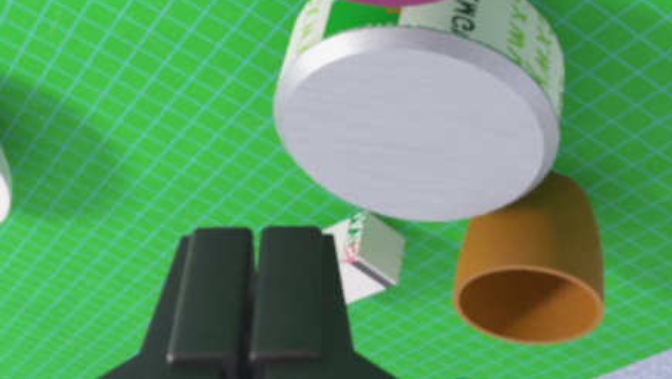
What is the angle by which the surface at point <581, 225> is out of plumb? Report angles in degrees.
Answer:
8 deg
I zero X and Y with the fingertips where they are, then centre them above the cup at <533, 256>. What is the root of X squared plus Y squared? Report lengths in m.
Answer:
0.19 m
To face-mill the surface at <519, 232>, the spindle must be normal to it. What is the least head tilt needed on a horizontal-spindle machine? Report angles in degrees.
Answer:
3 deg
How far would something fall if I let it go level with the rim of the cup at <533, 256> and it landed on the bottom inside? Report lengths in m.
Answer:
0.04 m
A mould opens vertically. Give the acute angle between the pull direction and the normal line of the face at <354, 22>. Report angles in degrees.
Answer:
89 deg
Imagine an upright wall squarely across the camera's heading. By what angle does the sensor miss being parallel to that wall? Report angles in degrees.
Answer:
36 deg
